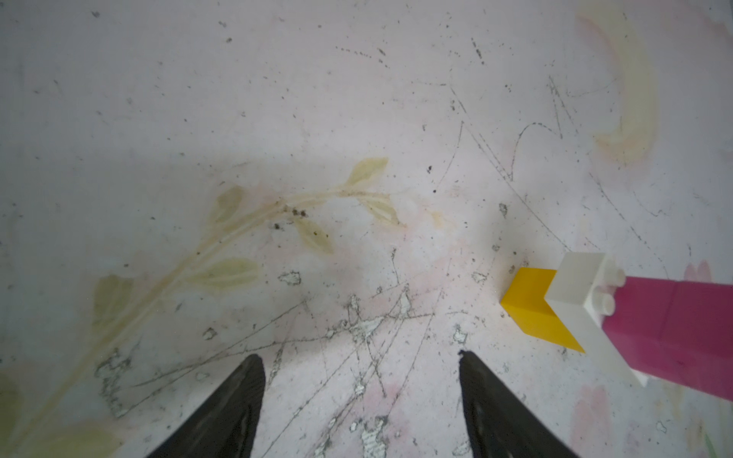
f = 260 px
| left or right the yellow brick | right |
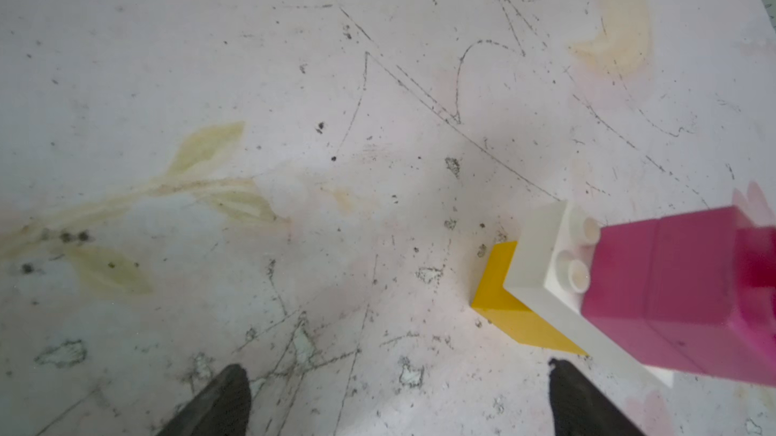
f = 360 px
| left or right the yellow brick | right |
